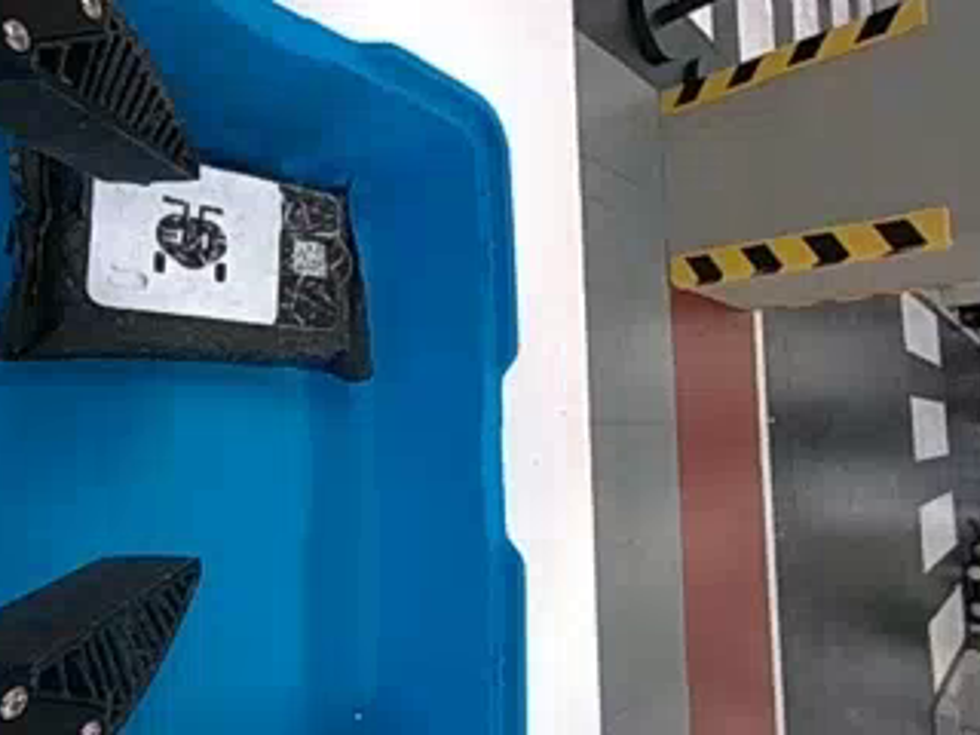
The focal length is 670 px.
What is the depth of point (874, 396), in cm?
465.2
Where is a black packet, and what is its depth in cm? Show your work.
Position in the image: (307, 335)
Opposite edges: (12, 255), (358, 276)
Size in pixels = sqrt((358 - 12)^2 + (276 - 255)^2) = 347 px
Actual size: about 13.7 cm
Depth = focal length * actual size / size in pixels = 670 * 13.7 / 347 = 26.5 cm
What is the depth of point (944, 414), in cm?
688.5
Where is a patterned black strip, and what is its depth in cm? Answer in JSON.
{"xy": [825, 246], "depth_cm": 200.3}
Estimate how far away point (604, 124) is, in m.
2.093
